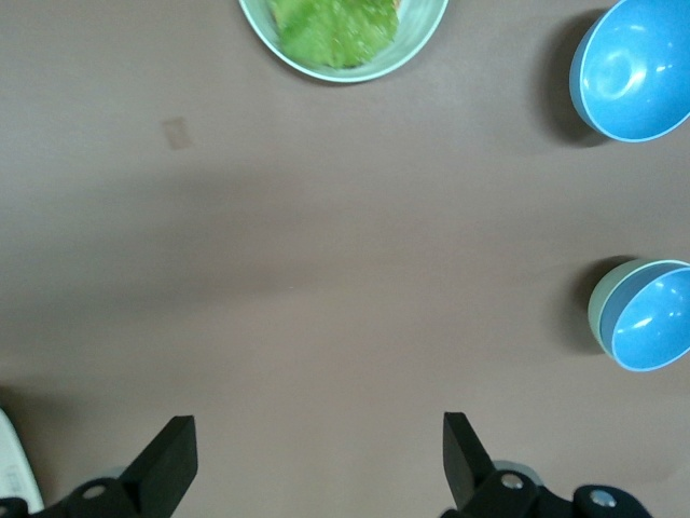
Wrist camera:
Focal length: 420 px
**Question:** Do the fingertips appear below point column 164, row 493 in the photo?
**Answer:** No.

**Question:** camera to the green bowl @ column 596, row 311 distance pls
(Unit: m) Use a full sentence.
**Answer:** The green bowl @ column 596, row 311 has a depth from the camera of 0.482 m.

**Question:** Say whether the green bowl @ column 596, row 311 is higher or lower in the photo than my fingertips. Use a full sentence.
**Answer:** The green bowl @ column 596, row 311 is higher in the photo.

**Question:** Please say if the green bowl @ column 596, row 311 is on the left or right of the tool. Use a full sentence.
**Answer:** Horizontally, the green bowl @ column 596, row 311 is offset from the gripper to the right.

